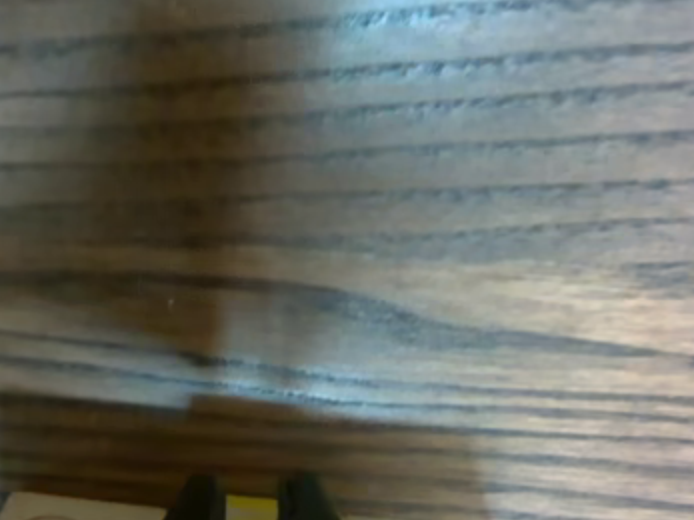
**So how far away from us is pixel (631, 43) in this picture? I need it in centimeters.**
10.3 cm or so.

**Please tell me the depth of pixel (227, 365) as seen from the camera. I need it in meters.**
Maybe 0.109 m.

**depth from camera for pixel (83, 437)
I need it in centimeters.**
Depth: 10.9 cm.

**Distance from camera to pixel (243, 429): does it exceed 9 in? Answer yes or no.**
No

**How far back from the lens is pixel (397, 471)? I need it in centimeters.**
The camera is 12.0 cm from pixel (397, 471).

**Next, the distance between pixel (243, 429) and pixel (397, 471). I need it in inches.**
About 1.2 in.

